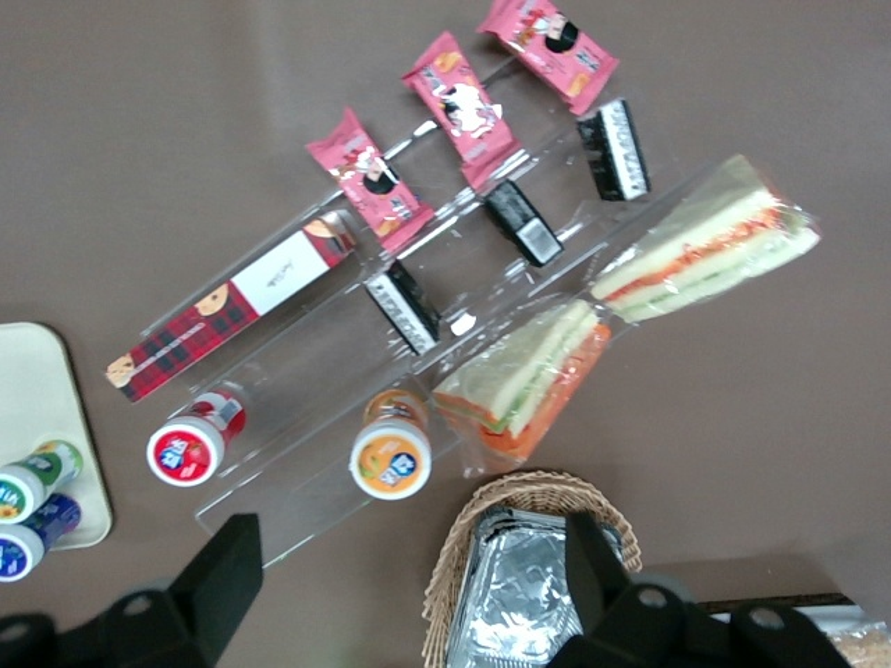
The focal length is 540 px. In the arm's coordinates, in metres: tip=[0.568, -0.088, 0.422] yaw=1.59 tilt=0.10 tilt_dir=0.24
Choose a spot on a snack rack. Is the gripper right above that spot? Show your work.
Snack rack: pixel (460, 298)
Spot straight below the gripper: (433, 317)
Offset right in the image ~ 0.026 m
Offset up in the image ~ -0.003 m
Image right, in the arm's axes = (cos(yaw), sin(yaw)) = (cos(1.59), sin(1.59)) = (-0.019, 1.000)
Image up, in the arm's axes = (-sin(yaw), cos(yaw)) = (-1.000, -0.019)
Move = offset right * image right + offset up * image up = 0.026 * (-0.019, 1.000) + (-0.003) * (-1.000, -0.019) = (0.003, 0.026) m
Target = tip + move = (0.568, -0.088) + (0.003, 0.026) = (0.571, -0.062) m
Length of the move = sqrt(0.003**2 + 0.026**2) = 0.026 m
Lined up (within 0.02 m)? 0.026 >= 0.02, so no
